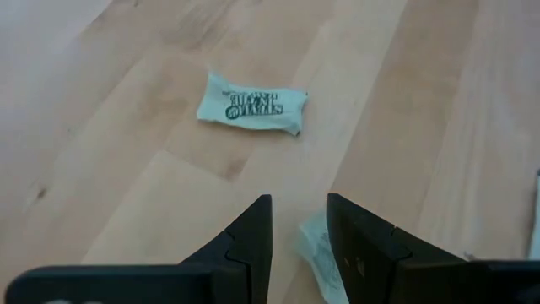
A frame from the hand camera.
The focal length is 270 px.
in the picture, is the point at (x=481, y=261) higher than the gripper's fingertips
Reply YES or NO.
NO
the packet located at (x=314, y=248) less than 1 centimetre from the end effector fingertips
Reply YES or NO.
NO
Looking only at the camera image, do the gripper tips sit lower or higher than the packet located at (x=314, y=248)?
higher
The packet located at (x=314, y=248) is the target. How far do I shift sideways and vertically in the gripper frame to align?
right 0.4 inches / down 1.2 inches
